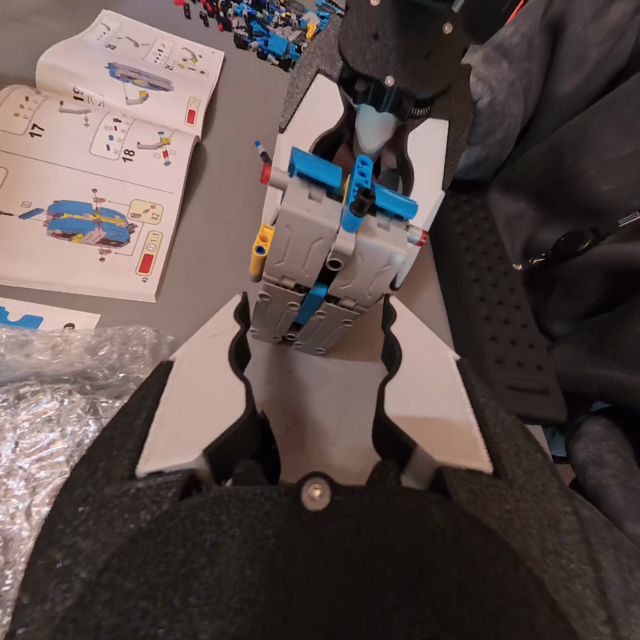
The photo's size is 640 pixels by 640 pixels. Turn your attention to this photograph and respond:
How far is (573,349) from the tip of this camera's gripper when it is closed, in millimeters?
304

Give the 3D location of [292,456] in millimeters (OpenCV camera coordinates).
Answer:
(-17, 85, 167)

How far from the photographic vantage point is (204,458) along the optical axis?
0.061m

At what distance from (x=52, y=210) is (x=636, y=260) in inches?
18.42

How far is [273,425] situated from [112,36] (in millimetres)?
434

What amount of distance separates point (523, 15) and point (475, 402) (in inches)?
17.31

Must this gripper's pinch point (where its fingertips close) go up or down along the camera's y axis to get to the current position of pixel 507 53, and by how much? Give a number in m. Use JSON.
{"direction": "up", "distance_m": 0.267}

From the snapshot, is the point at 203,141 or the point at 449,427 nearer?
the point at 449,427

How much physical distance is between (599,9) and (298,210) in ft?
1.307

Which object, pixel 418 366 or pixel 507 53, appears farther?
pixel 507 53

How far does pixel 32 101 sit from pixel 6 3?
0.185m

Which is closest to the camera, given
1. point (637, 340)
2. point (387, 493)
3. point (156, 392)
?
point (387, 493)

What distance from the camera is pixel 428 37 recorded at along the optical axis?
0.153m

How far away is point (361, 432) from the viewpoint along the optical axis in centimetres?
18.8

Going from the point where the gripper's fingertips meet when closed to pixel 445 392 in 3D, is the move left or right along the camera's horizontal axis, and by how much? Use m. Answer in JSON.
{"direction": "right", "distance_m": 0.036}

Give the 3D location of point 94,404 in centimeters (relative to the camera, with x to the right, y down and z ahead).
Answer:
(-9.4, 3.5, 11.2)

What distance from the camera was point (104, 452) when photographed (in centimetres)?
6.2

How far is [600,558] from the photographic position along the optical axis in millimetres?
164

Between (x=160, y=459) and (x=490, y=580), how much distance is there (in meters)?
0.066

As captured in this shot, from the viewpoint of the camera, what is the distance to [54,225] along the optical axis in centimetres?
17.9

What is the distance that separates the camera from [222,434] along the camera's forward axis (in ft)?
0.217

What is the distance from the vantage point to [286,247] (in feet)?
0.371

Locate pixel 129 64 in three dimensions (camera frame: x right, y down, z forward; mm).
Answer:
(-187, -251, 264)

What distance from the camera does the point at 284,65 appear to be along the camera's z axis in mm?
375

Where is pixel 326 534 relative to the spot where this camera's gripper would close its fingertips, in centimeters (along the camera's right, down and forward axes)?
(0.1, 5.1, -10.6)

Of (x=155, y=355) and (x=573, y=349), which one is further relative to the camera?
(x=573, y=349)

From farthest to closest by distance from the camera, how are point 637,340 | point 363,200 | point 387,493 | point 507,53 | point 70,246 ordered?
point 507,53 > point 637,340 > point 70,246 > point 363,200 > point 387,493
